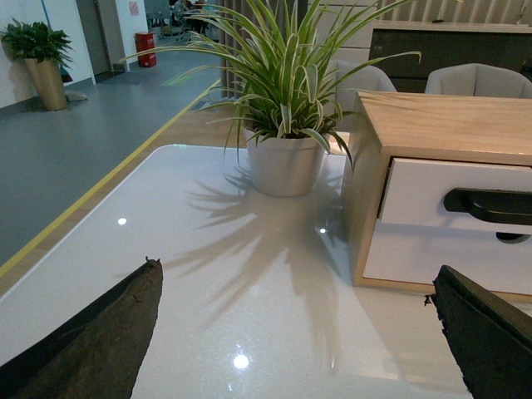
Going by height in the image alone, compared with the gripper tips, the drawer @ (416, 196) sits higher.
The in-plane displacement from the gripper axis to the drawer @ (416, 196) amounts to 15.5 centimeters to the right and 10.4 centimeters down.
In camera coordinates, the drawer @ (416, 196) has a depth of 36.0 centimeters.
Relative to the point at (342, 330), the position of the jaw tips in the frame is higher.
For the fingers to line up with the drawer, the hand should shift 15.5 centimeters to the right.
